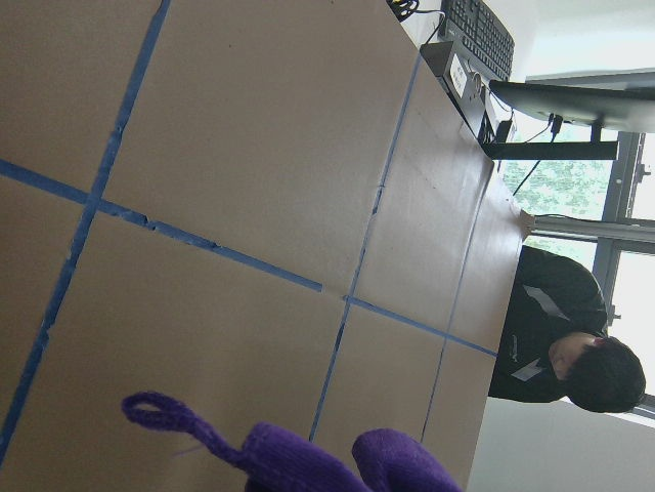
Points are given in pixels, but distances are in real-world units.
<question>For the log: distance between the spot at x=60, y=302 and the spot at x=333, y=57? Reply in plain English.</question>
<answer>The real-world distance between the spot at x=60, y=302 and the spot at x=333, y=57 is approximately 16.0 in.</answer>
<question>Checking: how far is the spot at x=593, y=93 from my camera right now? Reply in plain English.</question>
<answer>Relative to the camera, the spot at x=593, y=93 sits at a depth of 31.6 in.</answer>
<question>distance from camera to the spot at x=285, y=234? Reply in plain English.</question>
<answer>From the viewpoint of this photo, the spot at x=285, y=234 is 21.7 in away.</answer>
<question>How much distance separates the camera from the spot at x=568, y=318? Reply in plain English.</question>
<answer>The camera is separated from the spot at x=568, y=318 by 59.9 in.</answer>
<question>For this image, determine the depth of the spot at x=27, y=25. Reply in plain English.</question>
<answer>From the look of it, the spot at x=27, y=25 is 12.5 in from the camera.</answer>
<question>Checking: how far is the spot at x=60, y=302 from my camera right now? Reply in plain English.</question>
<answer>The depth of the spot at x=60, y=302 is 14.2 in.</answer>
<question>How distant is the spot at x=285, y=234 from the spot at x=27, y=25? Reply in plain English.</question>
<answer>The vector from the spot at x=27, y=25 to the spot at x=285, y=234 has a length of 12.2 in.</answer>
